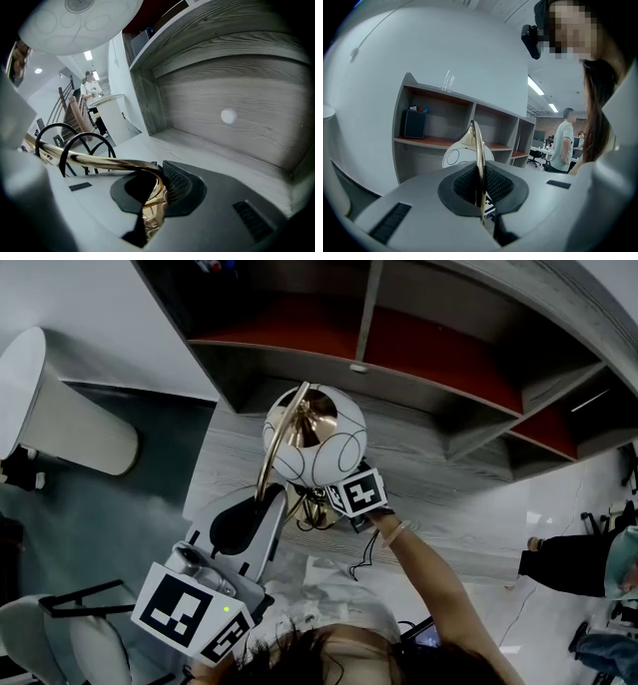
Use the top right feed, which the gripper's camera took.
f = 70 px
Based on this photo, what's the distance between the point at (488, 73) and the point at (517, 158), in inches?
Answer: 30.8 in.
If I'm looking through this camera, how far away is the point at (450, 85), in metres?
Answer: 0.390 m.
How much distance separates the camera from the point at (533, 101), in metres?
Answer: 3.244 m.
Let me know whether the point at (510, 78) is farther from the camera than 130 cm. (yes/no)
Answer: No.
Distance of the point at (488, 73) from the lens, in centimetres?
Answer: 48.7 cm.
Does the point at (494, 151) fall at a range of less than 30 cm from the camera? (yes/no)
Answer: No.
